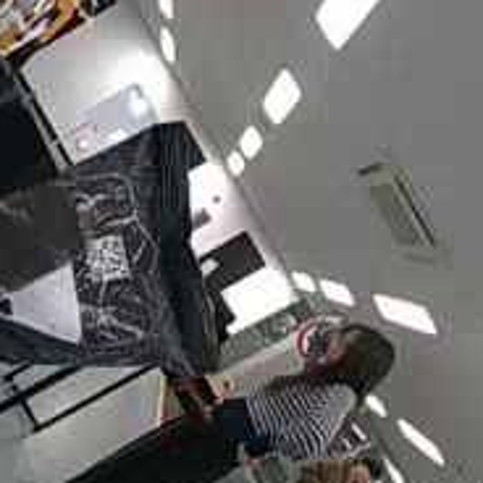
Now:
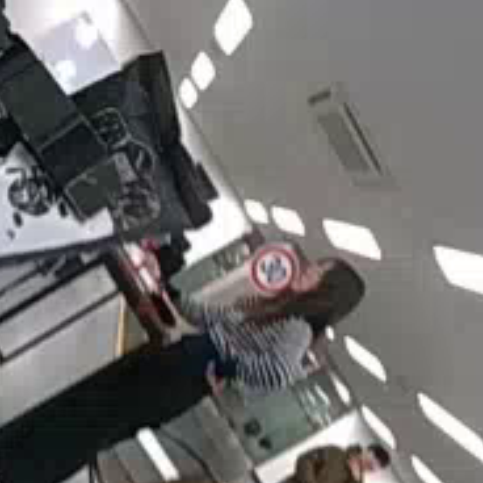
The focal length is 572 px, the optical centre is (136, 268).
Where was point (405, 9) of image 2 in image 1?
[459, 84]
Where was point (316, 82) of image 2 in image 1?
[369, 156]
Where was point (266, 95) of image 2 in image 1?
[314, 167]
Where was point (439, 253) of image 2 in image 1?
out of view
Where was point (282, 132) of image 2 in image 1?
[330, 203]
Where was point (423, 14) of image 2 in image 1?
[478, 89]
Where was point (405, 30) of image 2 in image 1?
[459, 104]
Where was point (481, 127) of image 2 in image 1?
out of view
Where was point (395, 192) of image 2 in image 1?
[451, 268]
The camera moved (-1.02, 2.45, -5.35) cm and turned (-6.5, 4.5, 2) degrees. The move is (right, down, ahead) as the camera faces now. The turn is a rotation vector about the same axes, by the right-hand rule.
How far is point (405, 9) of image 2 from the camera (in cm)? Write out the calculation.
In image 1: (459, 84)
Lens distortion: small
With the camera's turn undone = (459, 84) rotated by (6.5, -4.5, -2) degrees = (407, 8)
Shift in x = 407 - 405 = 2 px, too small to triangulate
Estimated depth: about 302.1 cm
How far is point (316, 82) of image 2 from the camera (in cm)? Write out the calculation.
In image 1: (369, 156)
Lens distortion: small
With the camera's turn undone = (369, 156) rotated by (6.5, -4.5, -2) degrees = (319, 84)
Shift in x = 319 - 316 = 3 px, too small to triangulate
Estimated depth: about 427.5 cm
